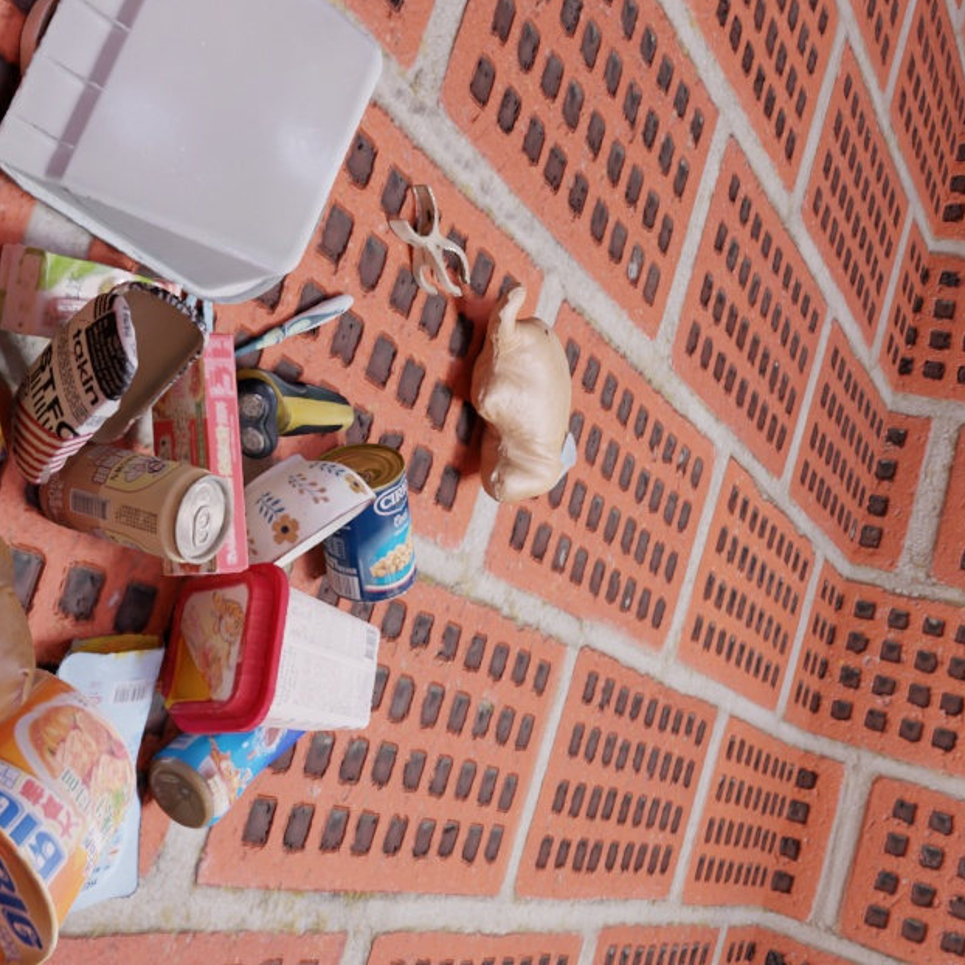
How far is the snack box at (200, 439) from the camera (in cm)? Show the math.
Edge pixels: (211, 333), (226, 572)
Real size ≈ 15.5 cm
Apparent size = √((226 - 211)² + (572 - 333)²) = 239 px
Focal length ≈ 1420 px
Distance from the camera = focal length · real size / apparent size = 1420 · 15.5 / 239 = 92.1 cm
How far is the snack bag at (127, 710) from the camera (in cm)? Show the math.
Edge pixels: (108, 636), (108, 899)
Real size ≈ 17.8 cm
Apparent size = 899 - 636 = 263 px
Distance from the camera = focal length · real size / apparent size = 1420 · 17.8 / 263 = 96.1 cm
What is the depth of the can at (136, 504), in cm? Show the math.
Edge pixels: (40, 485), (221, 545)
Real size ≈ 11.8 cm
Apparent size = √((221 - 40)² + (545 - 485)²) = 191 px
Distance from the camera = focal length · real size / apparent size = 1420 · 11.8 / 191 = 87.7 cm
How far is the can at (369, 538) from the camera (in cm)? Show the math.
Edge pixels: (358, 444), (372, 602)
Real size ≈ 12.9 cm
Apparent size = √((372 - 358)² + (602 - 444)²) = 159 px
Distance from the camera = focal length · real size / apparent size = 1420 · 12.9 / 159 = 115.2 cm
